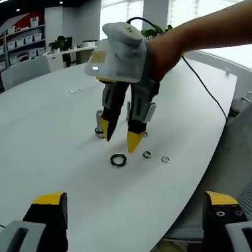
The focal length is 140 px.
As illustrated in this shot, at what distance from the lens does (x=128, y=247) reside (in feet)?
0.48

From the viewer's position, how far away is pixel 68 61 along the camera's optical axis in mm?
2900

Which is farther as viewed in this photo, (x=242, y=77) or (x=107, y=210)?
(x=242, y=77)

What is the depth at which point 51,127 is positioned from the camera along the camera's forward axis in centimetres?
37.7

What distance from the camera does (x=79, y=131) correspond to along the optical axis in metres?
0.36

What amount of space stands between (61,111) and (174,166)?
0.40m

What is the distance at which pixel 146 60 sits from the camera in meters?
0.17

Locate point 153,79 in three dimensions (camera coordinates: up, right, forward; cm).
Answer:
(6.8, 3.9, 19.2)

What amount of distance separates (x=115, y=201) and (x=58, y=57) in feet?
9.05

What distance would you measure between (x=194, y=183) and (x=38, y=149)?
367mm

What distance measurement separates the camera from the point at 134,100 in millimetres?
207

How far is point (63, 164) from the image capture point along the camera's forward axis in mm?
270

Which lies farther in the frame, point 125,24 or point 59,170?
point 59,170

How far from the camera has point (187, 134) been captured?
14.23 inches

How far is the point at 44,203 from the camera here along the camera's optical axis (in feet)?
0.25

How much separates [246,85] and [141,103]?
2.50 meters

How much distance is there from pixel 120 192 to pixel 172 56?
239 millimetres

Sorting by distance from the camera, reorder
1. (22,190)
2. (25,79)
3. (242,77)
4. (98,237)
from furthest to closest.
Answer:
(242,77) > (25,79) > (22,190) > (98,237)

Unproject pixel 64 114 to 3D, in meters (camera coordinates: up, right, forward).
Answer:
(0.040, -0.204, 0.435)

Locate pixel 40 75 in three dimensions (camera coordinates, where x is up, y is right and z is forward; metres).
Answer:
(0.417, -0.687, 0.929)

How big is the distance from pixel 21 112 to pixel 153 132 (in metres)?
0.52

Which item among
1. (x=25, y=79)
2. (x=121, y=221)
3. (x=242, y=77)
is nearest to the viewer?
(x=121, y=221)

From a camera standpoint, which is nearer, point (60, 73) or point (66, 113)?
point (66, 113)
